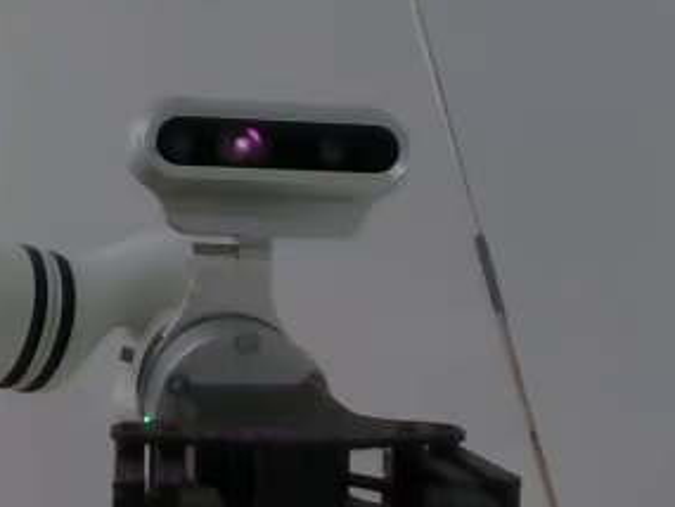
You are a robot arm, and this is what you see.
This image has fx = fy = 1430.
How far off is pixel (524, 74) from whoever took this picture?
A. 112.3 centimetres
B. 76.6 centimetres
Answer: B
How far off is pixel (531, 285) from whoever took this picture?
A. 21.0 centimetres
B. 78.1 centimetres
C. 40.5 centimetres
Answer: B
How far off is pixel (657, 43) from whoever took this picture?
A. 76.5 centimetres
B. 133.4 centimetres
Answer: A
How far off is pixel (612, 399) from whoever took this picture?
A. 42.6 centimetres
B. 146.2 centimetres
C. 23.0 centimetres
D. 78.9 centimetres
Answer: D
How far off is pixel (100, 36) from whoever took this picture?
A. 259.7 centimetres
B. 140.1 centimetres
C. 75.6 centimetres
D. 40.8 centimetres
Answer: C
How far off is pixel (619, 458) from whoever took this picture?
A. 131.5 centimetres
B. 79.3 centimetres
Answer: B
